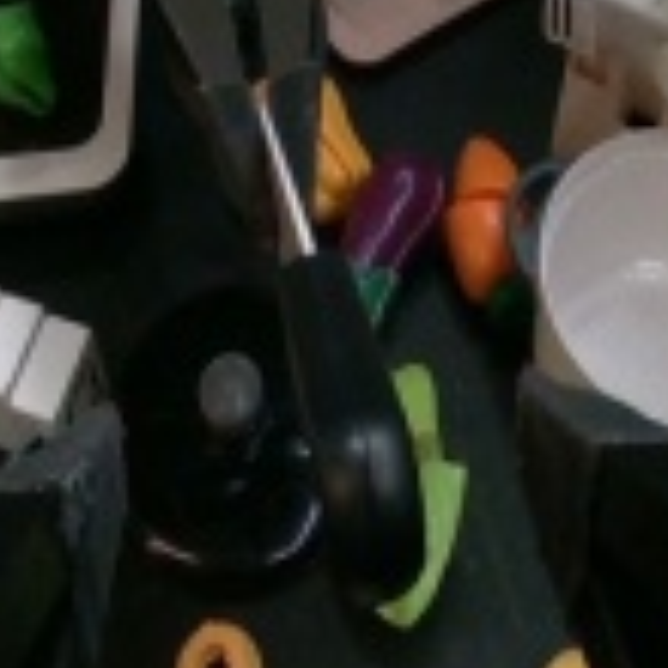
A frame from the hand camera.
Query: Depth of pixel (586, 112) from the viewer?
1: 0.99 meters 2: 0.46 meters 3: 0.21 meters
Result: 2
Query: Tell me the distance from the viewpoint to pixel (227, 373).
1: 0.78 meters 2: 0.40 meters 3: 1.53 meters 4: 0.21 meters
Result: 2
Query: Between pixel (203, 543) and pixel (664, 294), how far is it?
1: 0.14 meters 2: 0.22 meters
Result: 2
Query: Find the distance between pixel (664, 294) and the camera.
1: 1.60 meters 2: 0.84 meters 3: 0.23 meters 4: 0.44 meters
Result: 4
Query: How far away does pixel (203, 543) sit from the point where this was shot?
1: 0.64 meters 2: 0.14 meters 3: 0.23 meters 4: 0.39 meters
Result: 4
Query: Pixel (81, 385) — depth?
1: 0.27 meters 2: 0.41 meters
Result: 2
